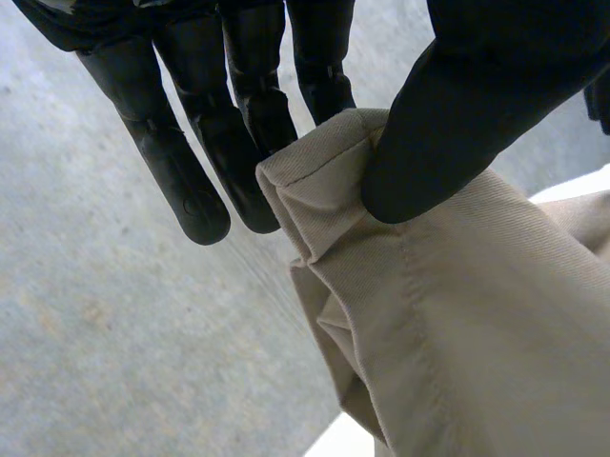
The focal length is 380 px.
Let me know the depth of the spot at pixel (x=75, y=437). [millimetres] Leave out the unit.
546

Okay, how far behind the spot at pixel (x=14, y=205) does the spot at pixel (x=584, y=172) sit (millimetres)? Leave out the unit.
431

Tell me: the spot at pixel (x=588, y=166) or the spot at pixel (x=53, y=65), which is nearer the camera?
spot at pixel (x=53, y=65)

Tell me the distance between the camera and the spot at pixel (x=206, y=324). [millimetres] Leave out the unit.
636

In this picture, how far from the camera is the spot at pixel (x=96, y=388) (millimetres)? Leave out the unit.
567

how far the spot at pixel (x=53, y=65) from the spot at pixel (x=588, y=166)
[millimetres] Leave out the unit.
1288

